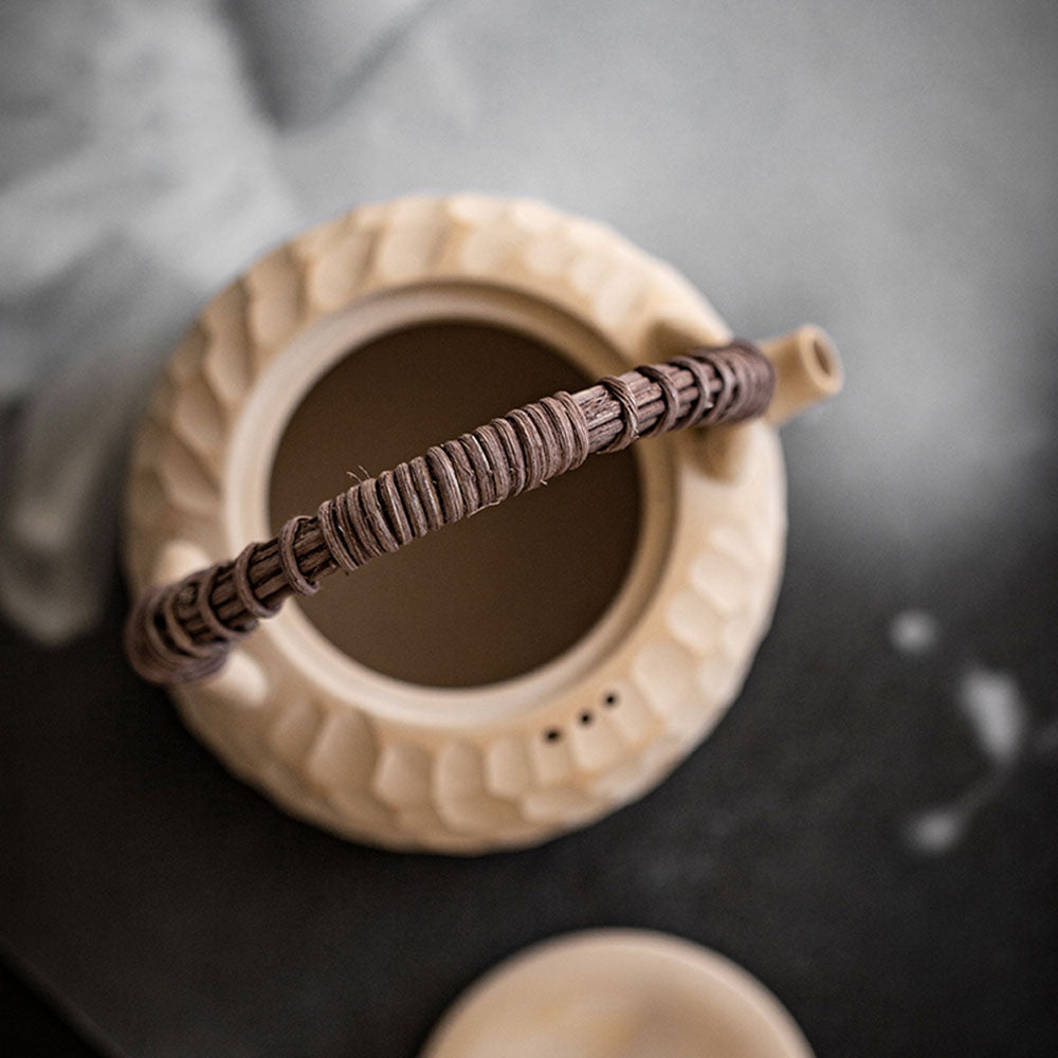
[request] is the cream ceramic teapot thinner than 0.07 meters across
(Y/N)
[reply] N
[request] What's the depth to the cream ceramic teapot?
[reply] 0.277 meters
